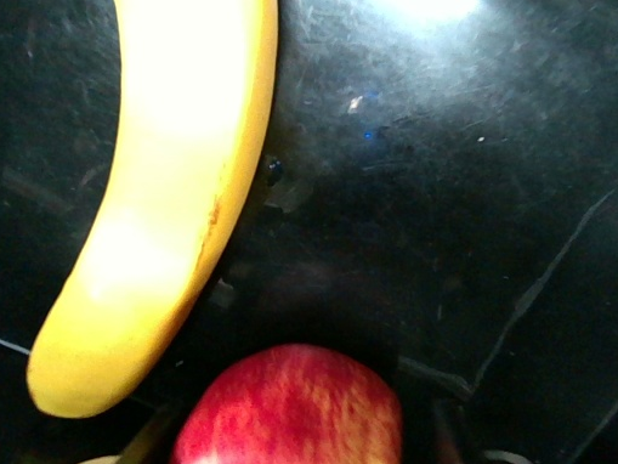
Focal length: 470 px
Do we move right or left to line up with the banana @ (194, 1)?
Left
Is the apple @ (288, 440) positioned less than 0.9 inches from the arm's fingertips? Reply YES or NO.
NO
